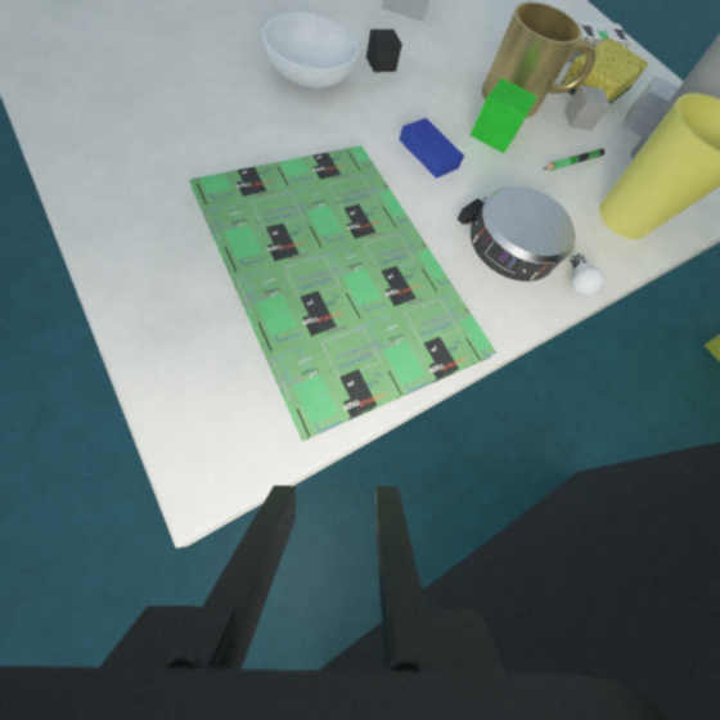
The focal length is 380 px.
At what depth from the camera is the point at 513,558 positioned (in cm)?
75.8

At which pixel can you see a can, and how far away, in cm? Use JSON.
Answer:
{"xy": [522, 233], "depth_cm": 31.9}

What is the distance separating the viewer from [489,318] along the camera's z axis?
1.054 ft

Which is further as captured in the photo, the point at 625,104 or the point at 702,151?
the point at 625,104

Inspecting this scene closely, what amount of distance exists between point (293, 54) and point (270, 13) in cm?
9.0

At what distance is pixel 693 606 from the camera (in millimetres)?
385

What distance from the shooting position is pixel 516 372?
117.3 cm

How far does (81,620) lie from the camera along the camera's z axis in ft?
2.526

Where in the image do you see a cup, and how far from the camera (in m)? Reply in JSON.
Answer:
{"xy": [667, 170], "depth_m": 0.323}

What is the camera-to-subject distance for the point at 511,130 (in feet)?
1.283

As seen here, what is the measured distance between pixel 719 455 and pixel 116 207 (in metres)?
0.934

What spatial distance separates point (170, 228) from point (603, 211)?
41.3 centimetres

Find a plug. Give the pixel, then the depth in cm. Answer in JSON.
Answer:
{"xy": [471, 211], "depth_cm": 35.3}

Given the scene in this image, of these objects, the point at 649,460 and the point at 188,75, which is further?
the point at 649,460

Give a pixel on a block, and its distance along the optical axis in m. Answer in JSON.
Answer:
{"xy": [431, 147], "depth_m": 0.372}

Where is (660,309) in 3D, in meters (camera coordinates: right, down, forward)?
(1.079, -0.182, 1.379)

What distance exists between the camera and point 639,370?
1.251m

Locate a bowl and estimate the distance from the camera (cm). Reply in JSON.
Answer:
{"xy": [310, 49], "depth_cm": 42.0}

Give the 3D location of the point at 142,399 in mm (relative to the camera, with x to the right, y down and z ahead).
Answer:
(-142, 25, 250)

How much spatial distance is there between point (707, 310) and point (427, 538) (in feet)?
4.472

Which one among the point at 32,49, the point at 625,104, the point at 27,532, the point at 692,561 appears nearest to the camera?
the point at 32,49

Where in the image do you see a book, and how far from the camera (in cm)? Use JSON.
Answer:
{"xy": [337, 286], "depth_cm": 29.8}

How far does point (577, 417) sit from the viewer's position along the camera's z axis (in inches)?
45.03
